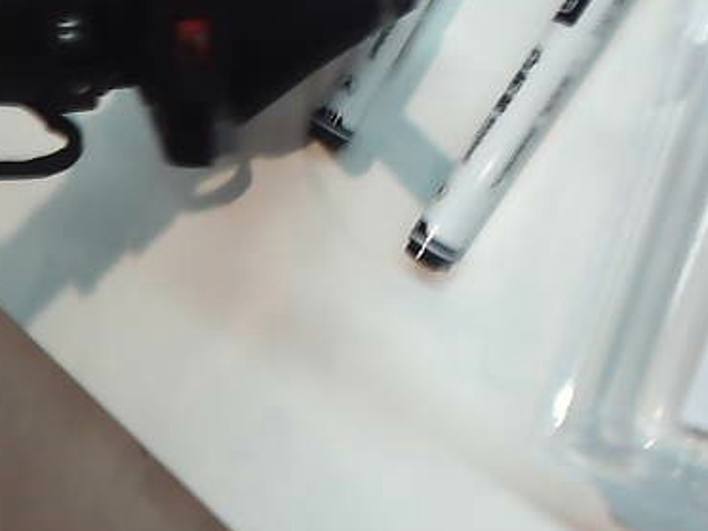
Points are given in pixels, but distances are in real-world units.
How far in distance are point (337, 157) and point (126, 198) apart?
112 millimetres

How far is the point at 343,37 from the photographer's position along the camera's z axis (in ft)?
0.84

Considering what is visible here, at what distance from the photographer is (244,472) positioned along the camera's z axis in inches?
12.16

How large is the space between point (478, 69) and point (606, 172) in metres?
0.06

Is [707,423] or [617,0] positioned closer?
[707,423]

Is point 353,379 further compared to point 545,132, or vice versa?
point 353,379

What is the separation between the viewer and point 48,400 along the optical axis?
1457mm

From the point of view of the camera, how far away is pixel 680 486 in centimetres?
22.5

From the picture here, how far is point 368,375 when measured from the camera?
288mm

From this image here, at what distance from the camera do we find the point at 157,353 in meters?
0.34

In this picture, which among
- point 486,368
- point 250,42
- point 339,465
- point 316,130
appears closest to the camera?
point 250,42

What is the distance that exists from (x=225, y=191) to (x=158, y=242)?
40 mm

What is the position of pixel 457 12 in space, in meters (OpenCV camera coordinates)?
(0.034, -0.084, 0.295)

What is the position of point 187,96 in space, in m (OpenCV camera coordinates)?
(-0.041, -0.042, 0.213)

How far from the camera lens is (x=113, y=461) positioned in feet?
4.40

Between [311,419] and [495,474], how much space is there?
0.07 metres

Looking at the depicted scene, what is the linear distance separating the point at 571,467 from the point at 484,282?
60mm

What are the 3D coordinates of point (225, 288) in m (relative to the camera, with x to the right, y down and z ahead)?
(-0.050, 0.009, 0.331)

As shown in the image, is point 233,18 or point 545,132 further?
point 545,132

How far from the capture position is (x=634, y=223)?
0.25 meters

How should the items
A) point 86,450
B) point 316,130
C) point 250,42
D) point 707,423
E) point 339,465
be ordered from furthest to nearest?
1. point 86,450
2. point 316,130
3. point 339,465
4. point 250,42
5. point 707,423

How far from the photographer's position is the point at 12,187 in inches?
16.66

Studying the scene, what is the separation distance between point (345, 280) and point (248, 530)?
9.5 centimetres
